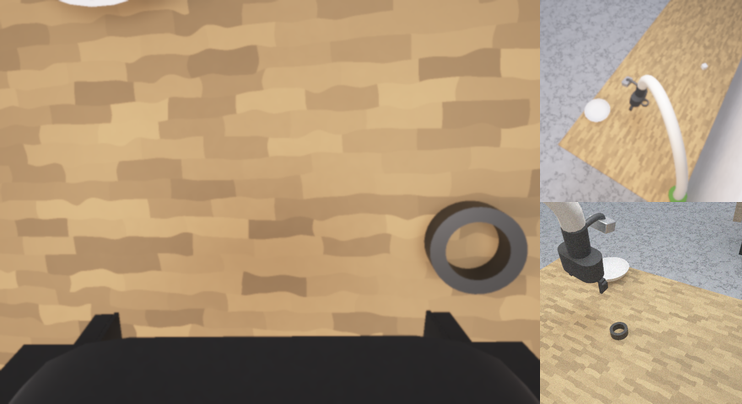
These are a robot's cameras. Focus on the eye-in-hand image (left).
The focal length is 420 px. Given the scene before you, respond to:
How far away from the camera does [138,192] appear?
27.3 cm

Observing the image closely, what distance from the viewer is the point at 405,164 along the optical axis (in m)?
0.24

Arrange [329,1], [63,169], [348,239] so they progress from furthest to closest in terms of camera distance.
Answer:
1. [63,169]
2. [348,239]
3. [329,1]

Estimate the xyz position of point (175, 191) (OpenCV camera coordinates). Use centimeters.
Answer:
(-6.0, -0.7, 26.8)

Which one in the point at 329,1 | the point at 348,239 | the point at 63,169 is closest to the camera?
the point at 329,1

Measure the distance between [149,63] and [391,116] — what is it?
0.15m

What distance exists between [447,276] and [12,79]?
294mm

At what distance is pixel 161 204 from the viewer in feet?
0.89

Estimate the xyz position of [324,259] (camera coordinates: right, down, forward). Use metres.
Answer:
(0.033, 0.035, 0.259)

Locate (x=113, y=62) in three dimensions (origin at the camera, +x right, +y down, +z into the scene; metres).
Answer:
(-0.096, -0.087, 0.260)

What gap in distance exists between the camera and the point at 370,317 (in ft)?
0.85

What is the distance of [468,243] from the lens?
241 mm

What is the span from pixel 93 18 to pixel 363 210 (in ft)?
0.66

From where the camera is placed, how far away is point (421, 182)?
0.24 meters

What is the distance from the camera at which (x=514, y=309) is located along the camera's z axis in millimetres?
243

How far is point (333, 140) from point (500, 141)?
0.294 feet

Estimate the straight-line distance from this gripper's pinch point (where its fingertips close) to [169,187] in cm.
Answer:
15.9

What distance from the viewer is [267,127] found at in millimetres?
250

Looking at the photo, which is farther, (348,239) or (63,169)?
(63,169)

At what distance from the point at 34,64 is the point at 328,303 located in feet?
0.79

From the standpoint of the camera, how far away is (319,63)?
238 mm

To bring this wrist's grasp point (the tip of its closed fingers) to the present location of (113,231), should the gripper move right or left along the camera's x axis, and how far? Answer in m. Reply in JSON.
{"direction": "left", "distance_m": 0.105}

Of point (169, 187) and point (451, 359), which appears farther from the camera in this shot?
point (169, 187)

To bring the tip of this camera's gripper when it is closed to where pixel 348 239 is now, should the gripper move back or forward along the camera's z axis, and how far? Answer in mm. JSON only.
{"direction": "forward", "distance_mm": 122}

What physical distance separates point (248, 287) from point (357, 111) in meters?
0.13

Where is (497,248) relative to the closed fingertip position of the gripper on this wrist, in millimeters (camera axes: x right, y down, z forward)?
(128, -12, 107)
